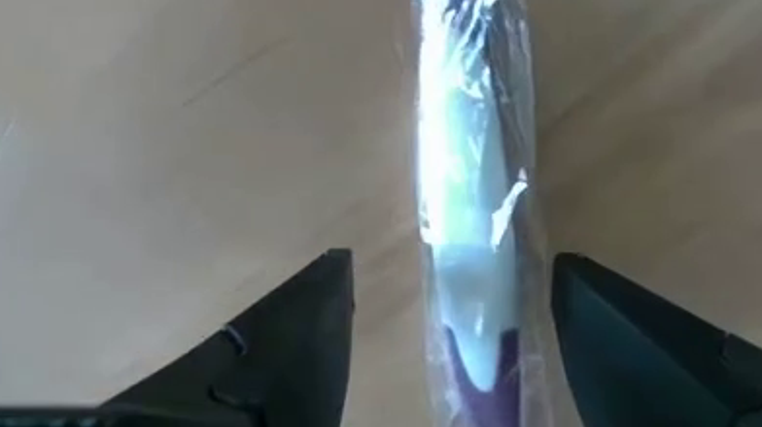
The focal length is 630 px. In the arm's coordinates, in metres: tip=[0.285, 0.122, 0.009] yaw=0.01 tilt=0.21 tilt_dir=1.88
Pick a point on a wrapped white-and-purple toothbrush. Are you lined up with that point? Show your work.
Wrapped white-and-purple toothbrush: pixel (463, 214)
Where the gripper would land: (453, 289)
Offset right in the image ≈ 0.001 m
Offset up in the image ≈ 0.016 m
Image right, in the arm's axes = (cos(yaw), sin(yaw)) = (cos(0.01), sin(0.01)) = (1.000, 0.010)
Image up, in the arm's axes = (-sin(yaw), cos(yaw)) = (-0.010, 1.000)
Move = offset right * image right + offset up * image up = 0.001 * (1.000, 0.010) + 0.016 * (-0.010, 1.000) = (0.001, 0.016) m
New position = tip + move = (0.285, 0.122) + (0.001, 0.016) = (0.286, 0.138) m
Distance to move = sqrt(0.001^2 + 0.016^2) = 0.016 m
Lined up (within 0.02 m)? 0.016 < 0.02, so yes
